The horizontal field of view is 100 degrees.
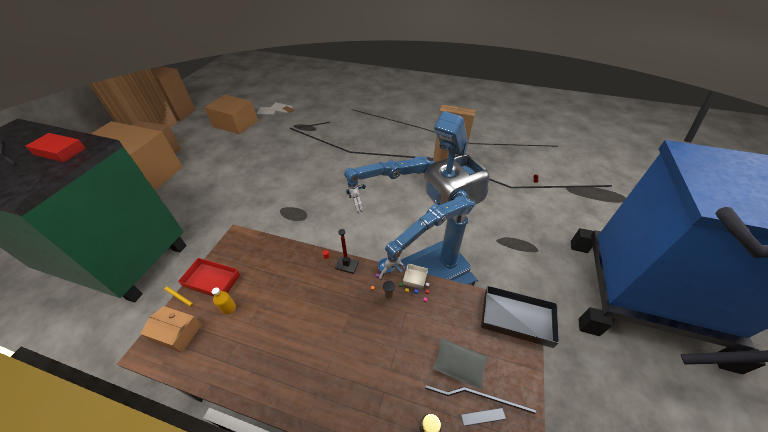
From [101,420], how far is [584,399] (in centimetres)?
303.7

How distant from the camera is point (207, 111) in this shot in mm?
4850

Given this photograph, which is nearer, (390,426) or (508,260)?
(390,426)

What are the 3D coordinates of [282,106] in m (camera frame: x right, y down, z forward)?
(-1.700, -1.834, 5.434)

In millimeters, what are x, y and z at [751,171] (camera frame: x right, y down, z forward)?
(2420, -293, 2136)

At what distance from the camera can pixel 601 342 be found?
108.41 inches

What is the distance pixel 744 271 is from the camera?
2064 mm

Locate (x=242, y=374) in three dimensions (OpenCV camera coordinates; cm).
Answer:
(-78.1, 87.5, 179.1)

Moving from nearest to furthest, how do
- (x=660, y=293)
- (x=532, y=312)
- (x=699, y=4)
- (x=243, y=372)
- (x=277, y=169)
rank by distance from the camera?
(x=699, y=4) → (x=243, y=372) → (x=532, y=312) → (x=660, y=293) → (x=277, y=169)

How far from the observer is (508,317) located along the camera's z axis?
78.99 inches

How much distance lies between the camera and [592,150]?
4603mm

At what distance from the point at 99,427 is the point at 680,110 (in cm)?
746.2

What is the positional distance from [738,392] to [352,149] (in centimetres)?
447.1

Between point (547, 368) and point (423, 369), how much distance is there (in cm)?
141.2

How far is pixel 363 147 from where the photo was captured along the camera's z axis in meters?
4.67

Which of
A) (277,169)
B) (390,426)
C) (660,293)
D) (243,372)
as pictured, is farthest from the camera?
(277,169)

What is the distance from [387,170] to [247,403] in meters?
1.50

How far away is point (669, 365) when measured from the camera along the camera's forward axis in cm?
262.5

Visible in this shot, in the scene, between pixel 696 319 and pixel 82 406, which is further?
pixel 696 319

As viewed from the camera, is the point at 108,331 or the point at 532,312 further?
the point at 108,331

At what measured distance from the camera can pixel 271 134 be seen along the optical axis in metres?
4.91

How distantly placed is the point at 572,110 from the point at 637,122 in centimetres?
95.0

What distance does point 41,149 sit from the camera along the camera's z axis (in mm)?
2329
